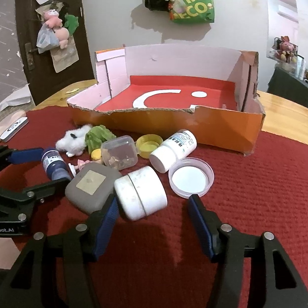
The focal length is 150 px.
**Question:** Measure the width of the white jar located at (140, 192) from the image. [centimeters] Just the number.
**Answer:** 3.3

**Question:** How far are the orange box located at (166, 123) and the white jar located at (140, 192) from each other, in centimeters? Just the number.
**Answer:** 8.3

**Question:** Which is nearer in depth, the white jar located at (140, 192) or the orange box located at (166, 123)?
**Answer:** white jar

